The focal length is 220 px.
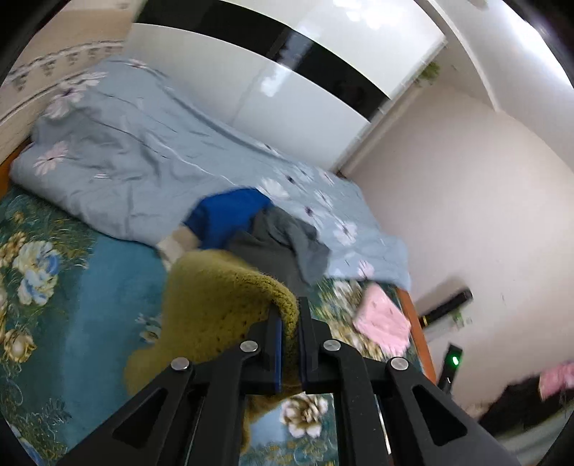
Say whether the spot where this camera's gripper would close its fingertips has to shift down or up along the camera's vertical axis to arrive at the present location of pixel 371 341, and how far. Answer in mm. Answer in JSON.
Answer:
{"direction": "down", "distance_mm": 327}

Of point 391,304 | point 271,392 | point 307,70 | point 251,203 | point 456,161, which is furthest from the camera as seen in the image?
point 456,161

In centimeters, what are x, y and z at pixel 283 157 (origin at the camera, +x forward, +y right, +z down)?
(115.2, -1.6, -49.1)

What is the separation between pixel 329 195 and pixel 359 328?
70.3cm

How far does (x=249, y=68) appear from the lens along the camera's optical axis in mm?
1015

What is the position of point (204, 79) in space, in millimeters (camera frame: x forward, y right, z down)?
(1005, -510, -1034)

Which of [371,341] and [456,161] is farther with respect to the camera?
[456,161]

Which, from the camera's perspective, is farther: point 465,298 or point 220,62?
point 465,298

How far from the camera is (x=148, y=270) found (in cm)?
48.8

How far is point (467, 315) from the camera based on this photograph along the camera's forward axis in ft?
4.418

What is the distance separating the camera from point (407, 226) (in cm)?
205.5

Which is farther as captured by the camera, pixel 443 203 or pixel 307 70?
pixel 443 203

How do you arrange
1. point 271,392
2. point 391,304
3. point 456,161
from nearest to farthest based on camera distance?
point 271,392 < point 391,304 < point 456,161

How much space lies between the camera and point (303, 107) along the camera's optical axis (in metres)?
1.303

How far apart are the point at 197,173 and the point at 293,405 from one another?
0.779 m

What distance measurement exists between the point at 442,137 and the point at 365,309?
2.060m

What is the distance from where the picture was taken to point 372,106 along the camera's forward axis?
52.10 inches

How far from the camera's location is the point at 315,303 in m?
0.715

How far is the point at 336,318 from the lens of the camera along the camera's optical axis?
28.31 inches

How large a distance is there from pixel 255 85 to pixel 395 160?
1.756m

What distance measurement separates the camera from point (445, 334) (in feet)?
4.910

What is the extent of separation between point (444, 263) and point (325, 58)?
77.66 inches

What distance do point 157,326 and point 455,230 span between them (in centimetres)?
224.4

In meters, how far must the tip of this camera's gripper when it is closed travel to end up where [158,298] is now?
0.466

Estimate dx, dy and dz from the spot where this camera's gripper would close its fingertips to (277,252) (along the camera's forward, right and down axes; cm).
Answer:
(44.5, -2.2, -1.7)

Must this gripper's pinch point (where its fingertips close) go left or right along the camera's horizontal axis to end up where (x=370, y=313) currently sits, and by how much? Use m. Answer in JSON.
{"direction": "right", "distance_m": 0.319}

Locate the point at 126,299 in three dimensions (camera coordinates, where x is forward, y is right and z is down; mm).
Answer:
(412, -382, 127)
